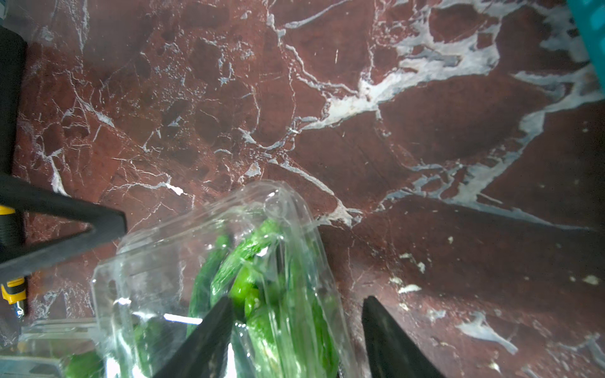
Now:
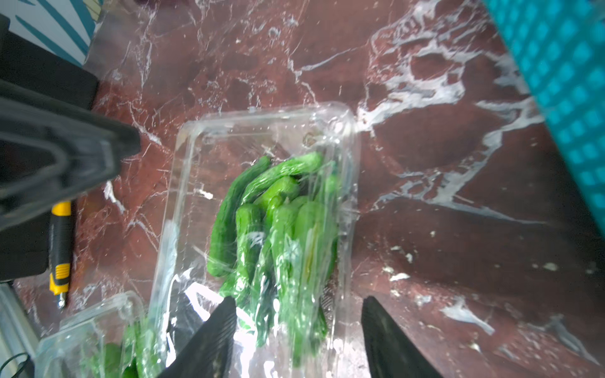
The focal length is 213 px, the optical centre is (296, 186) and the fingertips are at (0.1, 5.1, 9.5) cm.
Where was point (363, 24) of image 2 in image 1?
out of view
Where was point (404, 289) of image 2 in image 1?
[415, 303]
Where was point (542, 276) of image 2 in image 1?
[580, 290]
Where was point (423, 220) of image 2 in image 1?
[440, 224]
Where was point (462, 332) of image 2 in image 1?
[480, 350]
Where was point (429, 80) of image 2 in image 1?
[454, 42]
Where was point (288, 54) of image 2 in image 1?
[266, 6]
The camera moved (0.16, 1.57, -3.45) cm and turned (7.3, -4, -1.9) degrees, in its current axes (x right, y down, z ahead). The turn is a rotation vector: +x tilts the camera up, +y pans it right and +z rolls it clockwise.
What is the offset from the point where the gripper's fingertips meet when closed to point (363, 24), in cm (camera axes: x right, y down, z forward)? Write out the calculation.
In image 1: out of view, so can't triangulate
Estimated depth ≈ 18.3 cm
Right of the camera ≈ 5.7 cm
Down from the camera ≈ -13.0 cm
Offset = (right, down, depth) - fingertips = (5.7, -13.0, 18.3) - (0.1, 5.1, 9.5) = (5.6, -18.1, 8.8) cm
Is that point where the fingertips would close? no
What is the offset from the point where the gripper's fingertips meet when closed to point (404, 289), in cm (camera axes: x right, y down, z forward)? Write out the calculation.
In image 1: (415, 303)
Lens distortion: small
Without the rotation = (415, 303) rotated by (-7.3, 4, 1.9) degrees = (442, 353)
Disparity in y = 353 - 289 = 64 px
Pixels from centre = 353 - 186 = 167 px
Depth = (focal length · move down - pixels from centre · move ahead) / disparity = (213 · 1.57 - 167 · (-3.45)) / 64 = (334.41 - (-576.15)) / 64 = 910.56 / 64 = 14.2 cm
Right of the camera ≈ 7.2 cm
Down from the camera ≈ 6.5 cm
Offset = (right, down, depth) - fingertips = (7.2, 6.5, 14.2) - (0.1, 5.1, 9.5) = (7.1, 1.4, 4.7) cm
Is that point where the fingertips would close? no
